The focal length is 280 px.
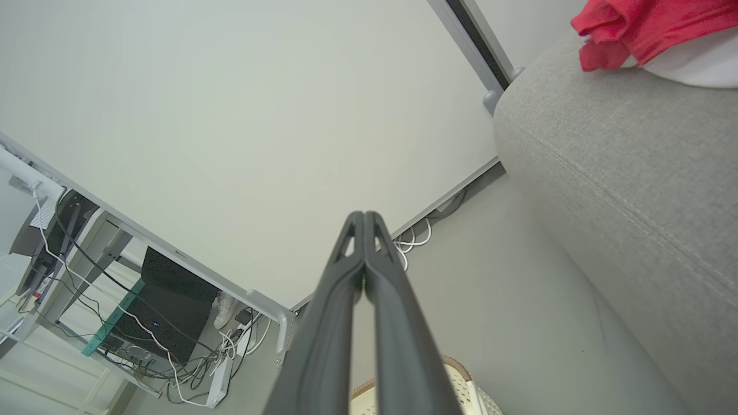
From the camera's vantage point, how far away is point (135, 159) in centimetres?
73.1

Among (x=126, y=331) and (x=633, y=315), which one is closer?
(x=633, y=315)

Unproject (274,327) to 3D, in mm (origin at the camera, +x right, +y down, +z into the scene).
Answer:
(-404, 537, 1246)

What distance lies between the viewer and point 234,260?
3.035 feet

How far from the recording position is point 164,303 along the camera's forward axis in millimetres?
1616

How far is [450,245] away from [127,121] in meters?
0.896

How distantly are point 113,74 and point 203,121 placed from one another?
21.3cm

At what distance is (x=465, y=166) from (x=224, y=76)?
64.4cm

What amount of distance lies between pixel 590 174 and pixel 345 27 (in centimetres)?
55.9

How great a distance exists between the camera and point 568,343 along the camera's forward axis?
18.28 inches

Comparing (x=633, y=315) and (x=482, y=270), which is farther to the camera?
(x=482, y=270)

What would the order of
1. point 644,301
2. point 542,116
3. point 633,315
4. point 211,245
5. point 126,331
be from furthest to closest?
1. point 126,331
2. point 211,245
3. point 542,116
4. point 633,315
5. point 644,301

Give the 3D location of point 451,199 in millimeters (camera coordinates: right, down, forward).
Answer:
(276, -21, 908)

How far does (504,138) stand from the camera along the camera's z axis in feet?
1.368

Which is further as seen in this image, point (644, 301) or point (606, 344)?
point (606, 344)

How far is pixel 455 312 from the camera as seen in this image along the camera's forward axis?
2.158 ft

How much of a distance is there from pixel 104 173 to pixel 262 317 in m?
0.937

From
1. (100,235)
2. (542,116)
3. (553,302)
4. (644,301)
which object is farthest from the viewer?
(100,235)

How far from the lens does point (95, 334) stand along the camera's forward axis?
4.275 feet

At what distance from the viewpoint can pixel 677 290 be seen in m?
0.167

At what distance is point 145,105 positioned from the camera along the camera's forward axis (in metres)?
0.660

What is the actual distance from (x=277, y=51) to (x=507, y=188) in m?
0.677

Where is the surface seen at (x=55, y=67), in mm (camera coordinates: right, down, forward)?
(-708, -319, 601)
